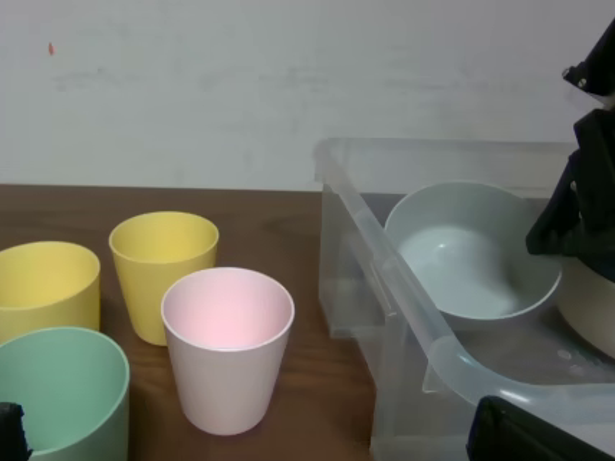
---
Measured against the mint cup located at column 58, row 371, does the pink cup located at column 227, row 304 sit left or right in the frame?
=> Right
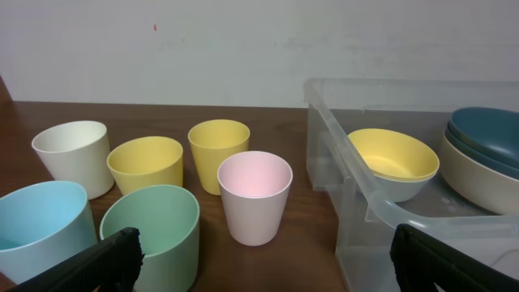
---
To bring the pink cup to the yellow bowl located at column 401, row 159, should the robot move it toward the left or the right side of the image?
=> Right
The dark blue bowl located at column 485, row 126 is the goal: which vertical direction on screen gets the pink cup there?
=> Up
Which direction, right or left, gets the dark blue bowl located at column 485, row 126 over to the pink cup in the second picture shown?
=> Left
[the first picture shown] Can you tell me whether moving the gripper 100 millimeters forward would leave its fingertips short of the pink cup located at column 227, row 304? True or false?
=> True
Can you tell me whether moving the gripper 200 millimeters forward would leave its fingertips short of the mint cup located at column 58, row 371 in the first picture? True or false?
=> False
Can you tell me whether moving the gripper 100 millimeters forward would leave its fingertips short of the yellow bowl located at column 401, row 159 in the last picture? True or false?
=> True
